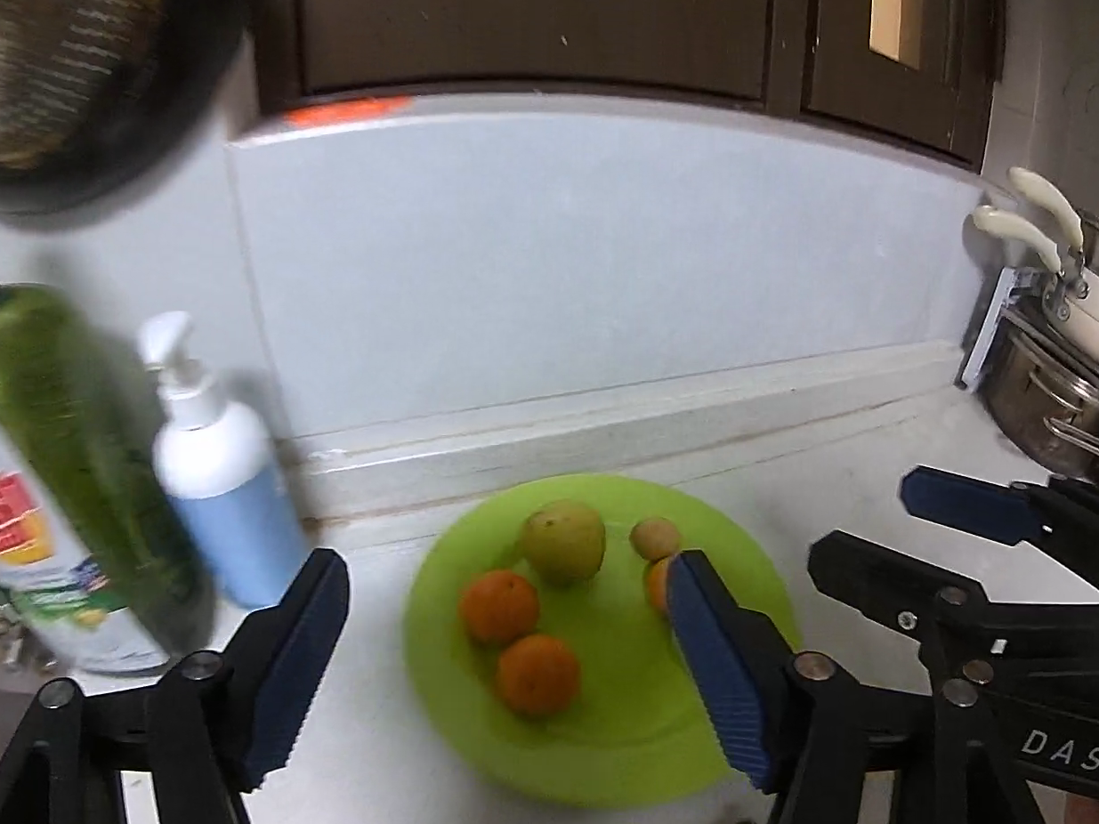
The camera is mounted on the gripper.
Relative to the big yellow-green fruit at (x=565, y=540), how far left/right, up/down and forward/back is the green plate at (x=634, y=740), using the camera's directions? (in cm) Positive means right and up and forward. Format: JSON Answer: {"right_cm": 3.2, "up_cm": -9.3, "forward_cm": -6.1}
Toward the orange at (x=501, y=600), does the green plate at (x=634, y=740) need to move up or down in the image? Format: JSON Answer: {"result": "up"}
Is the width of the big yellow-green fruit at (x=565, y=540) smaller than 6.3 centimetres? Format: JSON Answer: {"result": true}
